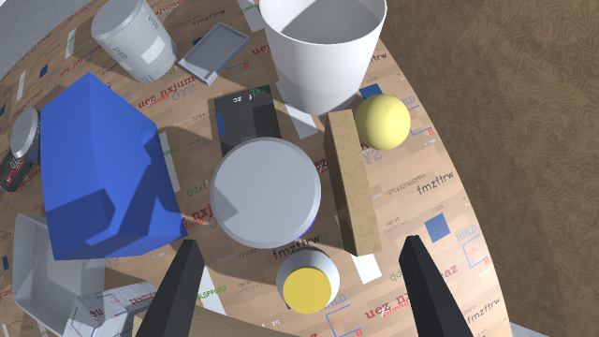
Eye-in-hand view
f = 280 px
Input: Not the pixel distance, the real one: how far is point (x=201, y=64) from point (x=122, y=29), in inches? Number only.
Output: 4.6
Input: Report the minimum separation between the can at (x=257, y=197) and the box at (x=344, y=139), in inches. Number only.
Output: 0.7
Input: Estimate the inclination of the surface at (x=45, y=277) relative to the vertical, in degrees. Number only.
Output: 90
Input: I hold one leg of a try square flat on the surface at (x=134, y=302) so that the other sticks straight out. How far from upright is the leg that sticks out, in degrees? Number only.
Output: 90
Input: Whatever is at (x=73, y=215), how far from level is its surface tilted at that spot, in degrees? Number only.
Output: 0
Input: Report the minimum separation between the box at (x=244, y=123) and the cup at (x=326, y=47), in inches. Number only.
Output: 0.5
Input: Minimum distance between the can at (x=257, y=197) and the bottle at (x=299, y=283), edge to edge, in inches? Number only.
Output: 0.3
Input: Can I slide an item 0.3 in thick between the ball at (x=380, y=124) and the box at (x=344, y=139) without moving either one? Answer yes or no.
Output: yes
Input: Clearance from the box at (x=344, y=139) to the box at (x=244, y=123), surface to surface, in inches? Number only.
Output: 1.6
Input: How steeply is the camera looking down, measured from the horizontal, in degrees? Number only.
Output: 77
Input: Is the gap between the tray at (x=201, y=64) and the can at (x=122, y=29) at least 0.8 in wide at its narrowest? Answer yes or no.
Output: no
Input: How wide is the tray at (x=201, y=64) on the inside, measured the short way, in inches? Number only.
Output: 2.1
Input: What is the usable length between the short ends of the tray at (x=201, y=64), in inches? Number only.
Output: 3.0
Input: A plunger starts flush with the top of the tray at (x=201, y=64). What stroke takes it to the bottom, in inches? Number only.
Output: 0.3
